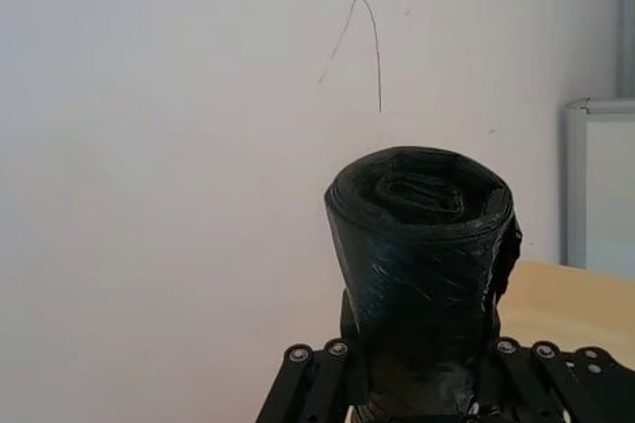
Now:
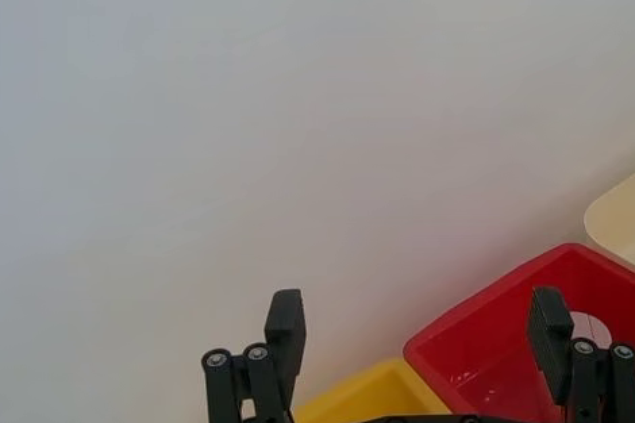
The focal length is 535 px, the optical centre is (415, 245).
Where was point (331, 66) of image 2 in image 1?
[48, 299]
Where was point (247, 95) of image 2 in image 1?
out of view
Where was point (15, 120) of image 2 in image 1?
out of view
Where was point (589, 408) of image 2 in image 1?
on the gripper
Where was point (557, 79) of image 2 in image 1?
[305, 278]
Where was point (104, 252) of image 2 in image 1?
out of view
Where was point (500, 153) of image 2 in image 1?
[255, 352]
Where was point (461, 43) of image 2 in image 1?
[200, 260]
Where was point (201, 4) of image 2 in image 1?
out of view
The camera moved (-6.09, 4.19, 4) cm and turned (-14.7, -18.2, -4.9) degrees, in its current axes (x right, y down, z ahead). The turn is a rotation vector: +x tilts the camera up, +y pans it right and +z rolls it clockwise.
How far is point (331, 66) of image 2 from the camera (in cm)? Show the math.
Match in image 1: (48, 299)
Lens distortion: small
Corrected for the turn = (48, 299) rotated by (14.7, 18.2, 4.9) degrees = (259, 141)
Shift in y = 141 − 66 = 75 px
Pixels from centre = 141 − 245 = -104 px
Depth = (focal length × move down − pixels from centre × move ahead) ÷ shift = (535 × 4.19 − (-104) × 4) ÷ 75 = (2241.65 − (-416)) ÷ 75 = 2657.65 ÷ 75 = 35.4 cm
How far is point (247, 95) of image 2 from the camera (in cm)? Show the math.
Match in image 1: out of view, so can't triangulate
Depth by eye ≈ 32.6 cm
